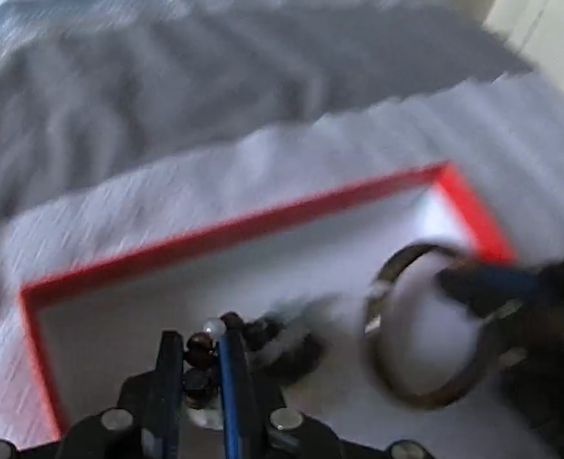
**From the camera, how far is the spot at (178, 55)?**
Estimated at 25.1 cm.

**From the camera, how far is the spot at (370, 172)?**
Estimated at 22.5 cm.

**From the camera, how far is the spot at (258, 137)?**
Estimated at 21.6 cm.

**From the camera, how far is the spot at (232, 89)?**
Estimated at 23.9 cm.

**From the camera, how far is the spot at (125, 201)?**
Estimated at 17.6 cm.

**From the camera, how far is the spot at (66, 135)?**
Estimated at 18.9 cm.

